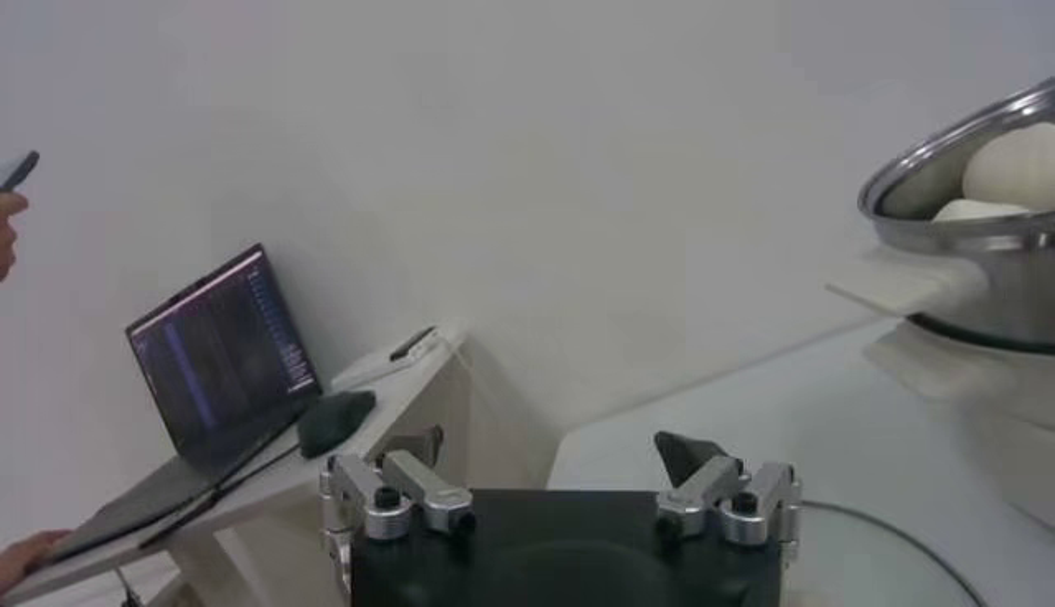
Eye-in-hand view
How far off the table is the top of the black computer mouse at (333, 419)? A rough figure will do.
23 cm
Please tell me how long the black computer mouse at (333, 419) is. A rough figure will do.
9 cm
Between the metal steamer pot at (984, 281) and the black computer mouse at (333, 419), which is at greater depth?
the black computer mouse
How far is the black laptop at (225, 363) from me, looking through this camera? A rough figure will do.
93 cm
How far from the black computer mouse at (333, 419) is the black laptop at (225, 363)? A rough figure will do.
48 cm
